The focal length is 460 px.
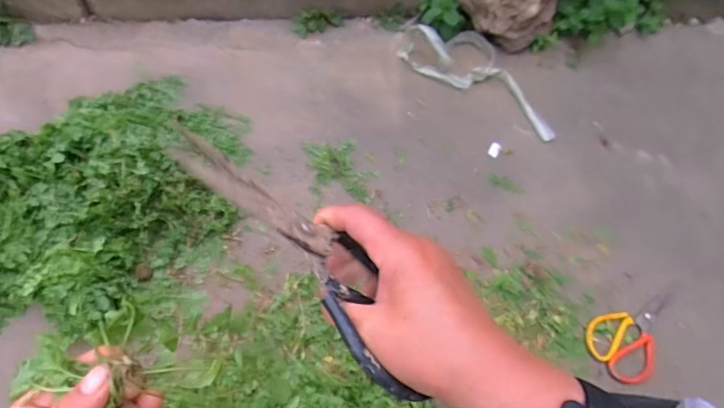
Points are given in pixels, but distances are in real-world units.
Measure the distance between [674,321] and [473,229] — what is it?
1.184ft

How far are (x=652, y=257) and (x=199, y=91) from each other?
3.038ft

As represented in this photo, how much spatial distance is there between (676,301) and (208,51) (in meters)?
1.03

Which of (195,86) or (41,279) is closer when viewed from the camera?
(41,279)

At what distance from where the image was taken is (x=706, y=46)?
103.3cm

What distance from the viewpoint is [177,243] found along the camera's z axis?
765 millimetres

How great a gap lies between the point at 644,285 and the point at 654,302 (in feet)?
0.10

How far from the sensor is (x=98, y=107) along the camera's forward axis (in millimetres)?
822

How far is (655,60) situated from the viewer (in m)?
1.00

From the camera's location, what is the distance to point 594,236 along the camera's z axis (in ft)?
2.68

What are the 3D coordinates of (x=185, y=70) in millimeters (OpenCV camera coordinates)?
(-379, -286, 984)

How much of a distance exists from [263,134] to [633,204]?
2.347 ft

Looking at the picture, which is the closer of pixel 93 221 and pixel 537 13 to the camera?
pixel 93 221

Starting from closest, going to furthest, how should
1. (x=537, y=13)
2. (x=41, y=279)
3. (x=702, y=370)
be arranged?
(x=41, y=279), (x=702, y=370), (x=537, y=13)

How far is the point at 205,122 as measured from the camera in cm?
89.9

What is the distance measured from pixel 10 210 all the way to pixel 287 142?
44.9 cm

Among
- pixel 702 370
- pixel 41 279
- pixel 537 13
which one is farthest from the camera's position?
pixel 537 13

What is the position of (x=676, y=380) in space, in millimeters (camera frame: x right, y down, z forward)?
(510, 286, 739)

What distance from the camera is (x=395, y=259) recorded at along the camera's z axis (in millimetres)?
243

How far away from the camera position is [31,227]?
691mm

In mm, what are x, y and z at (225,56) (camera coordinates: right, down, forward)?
(-298, -323, 1001)

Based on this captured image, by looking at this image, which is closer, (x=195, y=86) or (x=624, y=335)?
(x=624, y=335)

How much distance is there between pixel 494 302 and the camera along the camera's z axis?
75.2 cm
